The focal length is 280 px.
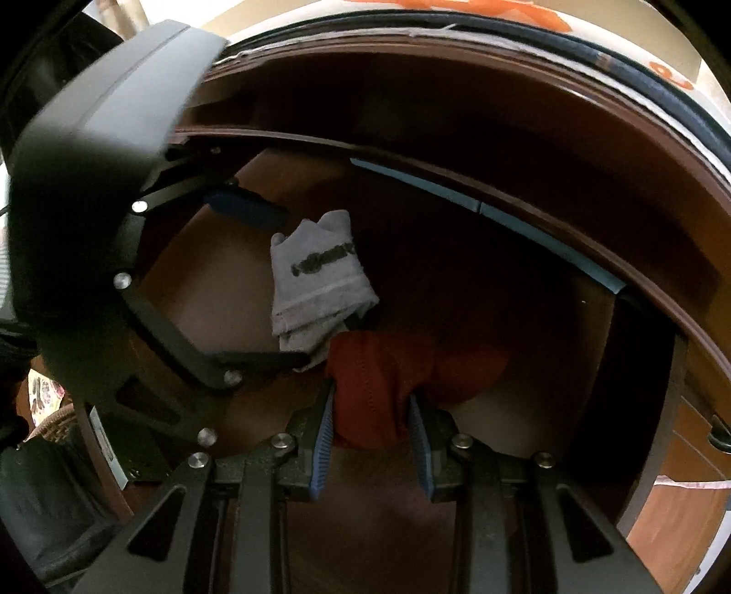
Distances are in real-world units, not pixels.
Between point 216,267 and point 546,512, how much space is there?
254mm

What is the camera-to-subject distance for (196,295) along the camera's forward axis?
0.203 metres

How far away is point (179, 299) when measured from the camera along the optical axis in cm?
20.6

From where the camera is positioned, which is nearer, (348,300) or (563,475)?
(563,475)

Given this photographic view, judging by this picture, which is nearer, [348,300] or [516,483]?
[516,483]

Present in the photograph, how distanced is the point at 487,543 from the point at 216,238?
275mm

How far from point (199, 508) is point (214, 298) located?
7.17 inches

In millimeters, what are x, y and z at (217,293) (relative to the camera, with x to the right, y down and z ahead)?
(-119, -17, 199)

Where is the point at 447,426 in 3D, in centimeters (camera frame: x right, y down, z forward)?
(2.6, 3.6, 8.4)

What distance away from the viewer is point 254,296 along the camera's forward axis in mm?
191

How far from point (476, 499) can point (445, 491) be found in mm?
12

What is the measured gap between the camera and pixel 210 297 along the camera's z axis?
19.9 centimetres

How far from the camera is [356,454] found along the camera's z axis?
0.139 meters

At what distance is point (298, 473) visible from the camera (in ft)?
0.203

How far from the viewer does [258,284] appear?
0.194 m

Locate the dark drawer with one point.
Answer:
(594, 256)

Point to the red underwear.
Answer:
[379, 384]

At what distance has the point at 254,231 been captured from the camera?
217mm
